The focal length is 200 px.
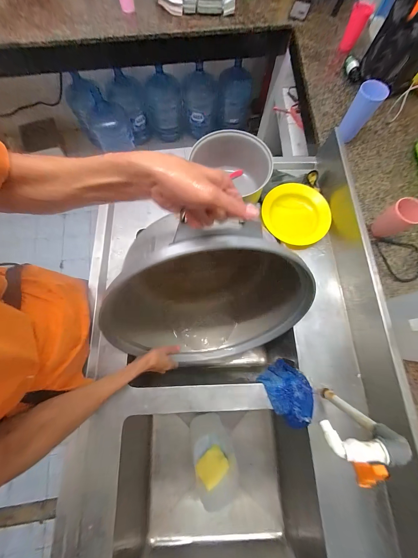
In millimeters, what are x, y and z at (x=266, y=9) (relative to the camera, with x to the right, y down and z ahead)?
(278, -1292, 972)

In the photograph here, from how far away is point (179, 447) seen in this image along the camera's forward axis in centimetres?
73.0

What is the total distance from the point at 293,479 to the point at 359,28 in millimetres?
1779

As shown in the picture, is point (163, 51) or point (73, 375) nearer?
point (73, 375)

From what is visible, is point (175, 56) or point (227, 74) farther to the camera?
point (227, 74)

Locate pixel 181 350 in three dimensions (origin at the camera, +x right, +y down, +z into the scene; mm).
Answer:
(-86, 228, 647)

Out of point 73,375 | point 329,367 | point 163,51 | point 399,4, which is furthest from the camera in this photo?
point 163,51

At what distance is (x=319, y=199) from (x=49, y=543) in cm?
201.4

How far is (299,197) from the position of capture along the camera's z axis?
66.1 centimetres

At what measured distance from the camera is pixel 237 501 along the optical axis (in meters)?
0.704

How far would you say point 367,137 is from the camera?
74.8 centimetres

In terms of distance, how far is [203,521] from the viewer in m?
0.661

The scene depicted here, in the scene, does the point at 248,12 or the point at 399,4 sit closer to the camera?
the point at 399,4

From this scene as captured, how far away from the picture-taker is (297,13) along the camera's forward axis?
1021 millimetres

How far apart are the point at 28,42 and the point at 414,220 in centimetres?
155.0

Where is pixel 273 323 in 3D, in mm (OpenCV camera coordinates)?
(189, 130, 598)

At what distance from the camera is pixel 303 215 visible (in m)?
0.653

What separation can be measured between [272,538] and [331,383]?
0.572 meters

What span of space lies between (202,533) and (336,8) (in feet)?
7.607

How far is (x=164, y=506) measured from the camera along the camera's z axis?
694 millimetres

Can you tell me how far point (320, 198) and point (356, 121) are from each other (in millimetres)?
295

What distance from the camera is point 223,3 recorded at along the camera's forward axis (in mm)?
989

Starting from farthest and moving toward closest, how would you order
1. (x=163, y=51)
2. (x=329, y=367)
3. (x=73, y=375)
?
1. (x=163, y=51)
2. (x=329, y=367)
3. (x=73, y=375)
